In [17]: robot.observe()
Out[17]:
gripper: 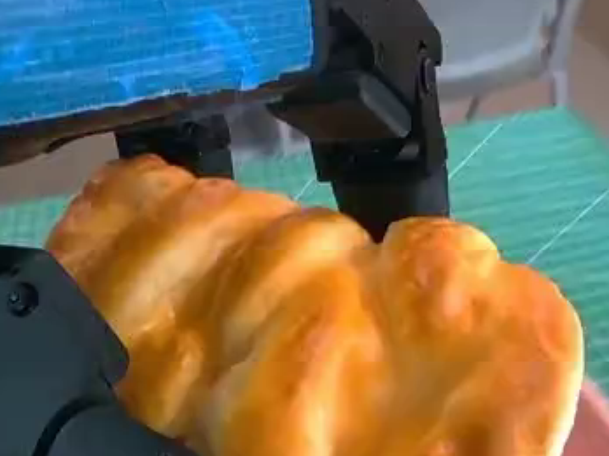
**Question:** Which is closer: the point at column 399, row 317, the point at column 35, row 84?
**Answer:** the point at column 35, row 84

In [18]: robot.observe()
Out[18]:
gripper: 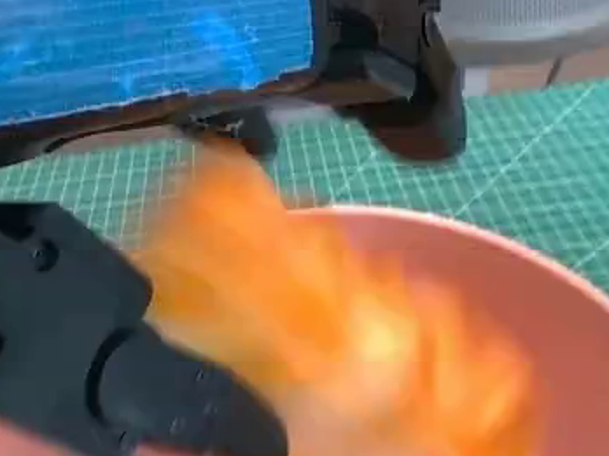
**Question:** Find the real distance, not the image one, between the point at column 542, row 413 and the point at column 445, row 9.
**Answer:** 35.2 inches

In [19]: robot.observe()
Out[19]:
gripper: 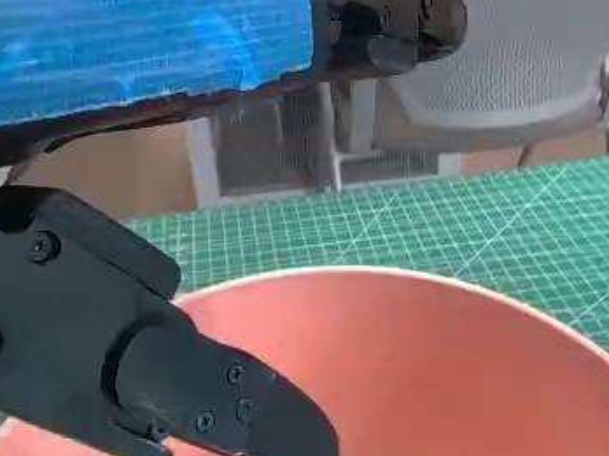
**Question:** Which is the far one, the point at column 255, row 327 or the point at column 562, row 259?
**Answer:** the point at column 562, row 259

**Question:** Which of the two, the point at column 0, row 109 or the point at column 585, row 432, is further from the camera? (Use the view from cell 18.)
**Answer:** the point at column 585, row 432

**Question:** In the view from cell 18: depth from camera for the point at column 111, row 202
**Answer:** 15.5 inches

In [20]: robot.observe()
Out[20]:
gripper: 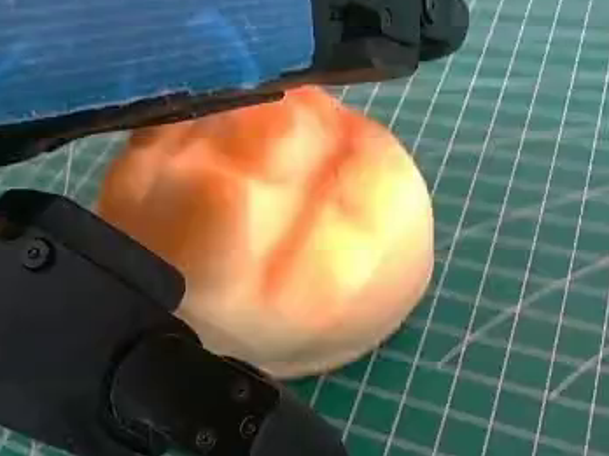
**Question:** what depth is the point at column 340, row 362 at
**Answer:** 6.1 inches

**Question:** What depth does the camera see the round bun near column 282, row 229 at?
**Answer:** 5.3 inches

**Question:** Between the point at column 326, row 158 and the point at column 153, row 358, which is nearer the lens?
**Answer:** the point at column 153, row 358

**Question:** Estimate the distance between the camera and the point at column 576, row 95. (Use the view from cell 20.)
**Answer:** 7.9 inches

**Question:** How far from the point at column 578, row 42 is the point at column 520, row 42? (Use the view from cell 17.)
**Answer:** 46.9 inches

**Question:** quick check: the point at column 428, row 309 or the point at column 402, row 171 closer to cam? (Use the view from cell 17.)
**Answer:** the point at column 428, row 309

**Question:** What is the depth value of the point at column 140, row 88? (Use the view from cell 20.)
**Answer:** 2.7 inches

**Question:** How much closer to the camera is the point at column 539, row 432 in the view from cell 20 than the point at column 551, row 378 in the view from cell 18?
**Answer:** 2.4 inches

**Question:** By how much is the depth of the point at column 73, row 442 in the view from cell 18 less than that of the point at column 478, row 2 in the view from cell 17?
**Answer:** 37.0 inches

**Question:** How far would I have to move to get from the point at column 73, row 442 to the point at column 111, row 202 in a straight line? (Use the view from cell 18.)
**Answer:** 12.6 inches

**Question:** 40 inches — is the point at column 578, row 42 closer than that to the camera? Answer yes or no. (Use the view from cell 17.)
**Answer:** no

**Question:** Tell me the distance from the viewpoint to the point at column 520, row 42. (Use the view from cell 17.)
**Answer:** 43.9 inches

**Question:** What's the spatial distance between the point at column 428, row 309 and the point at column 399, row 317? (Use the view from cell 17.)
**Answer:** 0.2 inches

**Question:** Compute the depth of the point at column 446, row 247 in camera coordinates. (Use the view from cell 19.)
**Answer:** 16.2 inches

